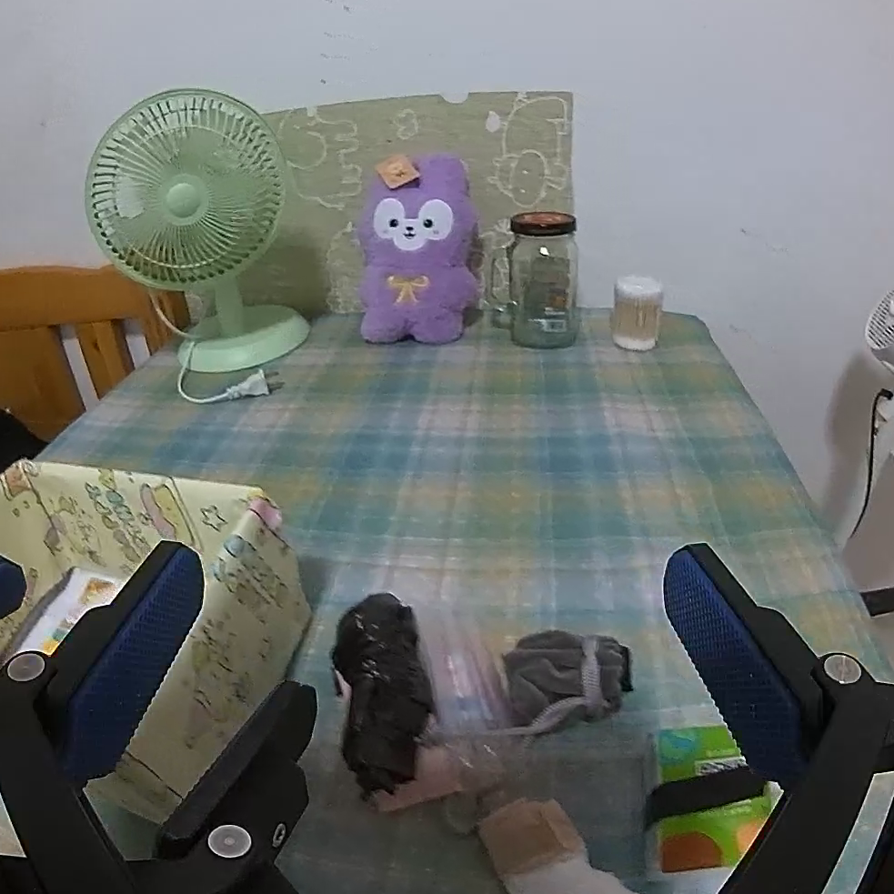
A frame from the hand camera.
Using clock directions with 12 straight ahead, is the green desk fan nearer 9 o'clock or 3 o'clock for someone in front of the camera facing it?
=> 3 o'clock
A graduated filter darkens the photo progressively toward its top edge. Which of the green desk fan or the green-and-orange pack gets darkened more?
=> the green desk fan
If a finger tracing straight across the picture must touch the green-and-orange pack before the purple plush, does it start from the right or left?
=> right
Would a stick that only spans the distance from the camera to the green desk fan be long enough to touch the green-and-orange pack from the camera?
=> yes
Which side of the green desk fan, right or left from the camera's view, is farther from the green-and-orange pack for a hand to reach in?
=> left
